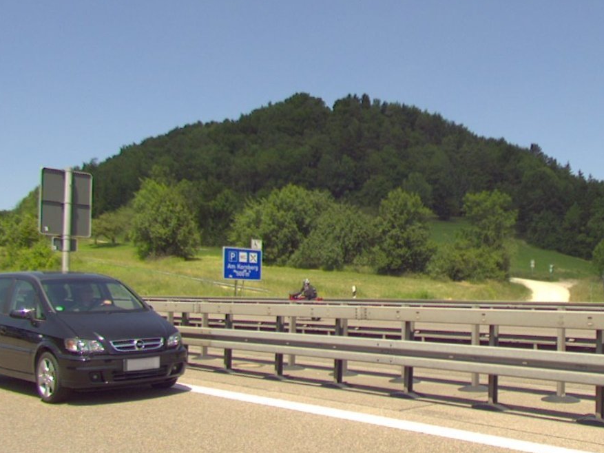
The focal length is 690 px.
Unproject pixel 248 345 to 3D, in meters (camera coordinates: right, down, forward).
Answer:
(-0.81, 1.79, 10.72)

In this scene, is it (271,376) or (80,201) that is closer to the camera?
(271,376)

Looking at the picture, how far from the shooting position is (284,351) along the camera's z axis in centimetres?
1000

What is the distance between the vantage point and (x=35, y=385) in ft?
30.0

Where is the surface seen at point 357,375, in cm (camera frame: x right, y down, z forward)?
(96, 247, 1157)

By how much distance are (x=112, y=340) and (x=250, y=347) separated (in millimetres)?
2158

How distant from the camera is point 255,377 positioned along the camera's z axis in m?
11.4

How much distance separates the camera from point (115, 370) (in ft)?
29.9

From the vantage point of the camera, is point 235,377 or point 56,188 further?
point 56,188

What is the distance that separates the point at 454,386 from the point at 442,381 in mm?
669

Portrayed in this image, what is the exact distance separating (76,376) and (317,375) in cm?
408

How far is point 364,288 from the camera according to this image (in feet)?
218

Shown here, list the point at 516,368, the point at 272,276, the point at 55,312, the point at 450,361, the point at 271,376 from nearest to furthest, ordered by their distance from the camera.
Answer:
the point at 516,368, the point at 450,361, the point at 55,312, the point at 271,376, the point at 272,276

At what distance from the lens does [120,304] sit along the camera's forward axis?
1066 centimetres

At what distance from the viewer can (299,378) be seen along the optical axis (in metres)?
11.1

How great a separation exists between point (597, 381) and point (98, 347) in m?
6.18

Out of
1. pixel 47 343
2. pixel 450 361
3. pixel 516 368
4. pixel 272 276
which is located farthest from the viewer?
pixel 272 276

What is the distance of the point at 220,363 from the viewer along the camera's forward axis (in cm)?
1374

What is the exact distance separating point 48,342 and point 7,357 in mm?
1030

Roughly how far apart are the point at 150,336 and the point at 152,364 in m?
0.41

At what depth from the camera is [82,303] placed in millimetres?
11116

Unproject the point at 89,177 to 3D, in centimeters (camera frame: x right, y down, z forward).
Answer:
(-538, -119, 1870)

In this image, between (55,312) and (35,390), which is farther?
(55,312)
